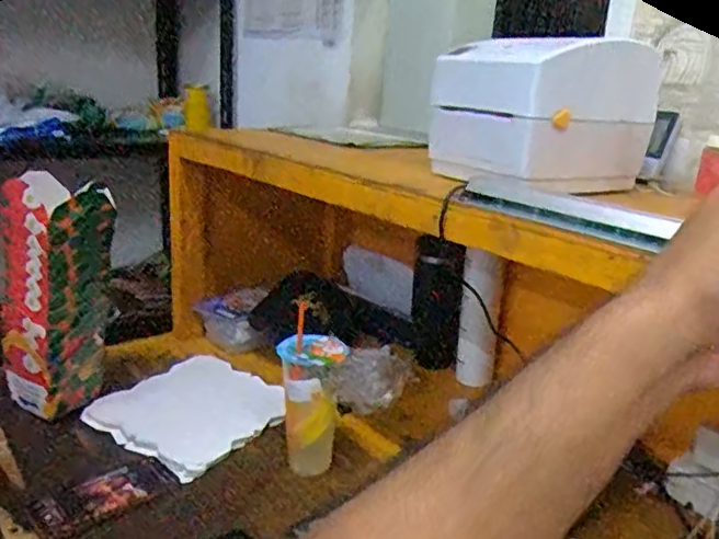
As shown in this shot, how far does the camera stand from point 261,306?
1.21 m

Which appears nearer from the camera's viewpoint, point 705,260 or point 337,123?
point 705,260

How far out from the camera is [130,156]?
1789 mm

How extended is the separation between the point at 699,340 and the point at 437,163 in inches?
21.05

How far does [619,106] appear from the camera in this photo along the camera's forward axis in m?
0.72

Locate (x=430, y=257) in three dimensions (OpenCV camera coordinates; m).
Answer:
(0.118, -0.019, 1.068)

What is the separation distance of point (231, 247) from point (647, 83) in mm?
819

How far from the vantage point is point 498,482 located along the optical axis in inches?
11.17

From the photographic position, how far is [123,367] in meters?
1.18

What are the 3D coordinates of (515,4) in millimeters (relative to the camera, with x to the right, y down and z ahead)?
(559, -948, 2299)

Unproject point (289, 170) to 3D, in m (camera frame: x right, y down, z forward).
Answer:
(-0.099, -0.142, 0.918)

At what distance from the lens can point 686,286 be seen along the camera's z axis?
0.28 meters

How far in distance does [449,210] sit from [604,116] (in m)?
0.21

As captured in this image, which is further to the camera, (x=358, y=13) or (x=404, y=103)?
(x=404, y=103)

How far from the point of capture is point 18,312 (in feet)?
3.09

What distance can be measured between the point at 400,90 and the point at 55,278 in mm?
956

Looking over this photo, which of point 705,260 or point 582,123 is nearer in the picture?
point 705,260

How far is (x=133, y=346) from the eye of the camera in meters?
1.17

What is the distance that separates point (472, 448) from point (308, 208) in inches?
43.72

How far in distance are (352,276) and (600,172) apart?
744 millimetres

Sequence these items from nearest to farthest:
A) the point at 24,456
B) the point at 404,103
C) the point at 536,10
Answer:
the point at 24,456 → the point at 404,103 → the point at 536,10

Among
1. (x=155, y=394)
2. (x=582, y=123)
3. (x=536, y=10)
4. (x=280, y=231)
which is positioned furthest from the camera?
(x=536, y=10)

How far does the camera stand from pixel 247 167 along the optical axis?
0.97m
